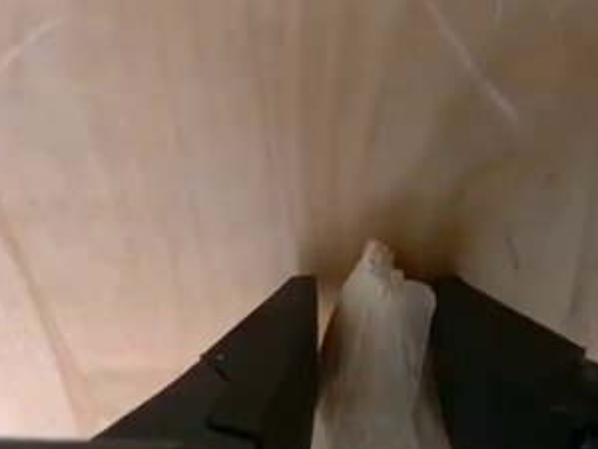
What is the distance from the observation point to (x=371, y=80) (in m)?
0.082

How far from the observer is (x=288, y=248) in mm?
101

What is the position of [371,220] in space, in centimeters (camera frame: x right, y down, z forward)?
(1.1, -0.1, 9.6)

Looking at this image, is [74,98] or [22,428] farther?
[22,428]

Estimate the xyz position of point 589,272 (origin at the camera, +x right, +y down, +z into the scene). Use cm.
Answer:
(4.4, 0.7, 9.8)

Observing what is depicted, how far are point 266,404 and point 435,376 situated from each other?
40 millimetres

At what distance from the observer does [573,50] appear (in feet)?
0.250

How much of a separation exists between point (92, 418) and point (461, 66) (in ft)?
0.338

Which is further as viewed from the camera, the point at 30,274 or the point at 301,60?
the point at 30,274

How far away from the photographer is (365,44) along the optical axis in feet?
0.259

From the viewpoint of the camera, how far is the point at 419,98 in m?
0.083

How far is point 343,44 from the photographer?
0.079 meters

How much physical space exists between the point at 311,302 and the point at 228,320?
2.2 centimetres

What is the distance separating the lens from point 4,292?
0.113 meters

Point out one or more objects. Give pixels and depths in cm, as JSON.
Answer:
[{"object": "pale garlic bulb", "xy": [375, 378], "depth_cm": 9.7}]

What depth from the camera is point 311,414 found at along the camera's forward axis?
0.305ft

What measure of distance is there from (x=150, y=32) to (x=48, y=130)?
2.3 cm
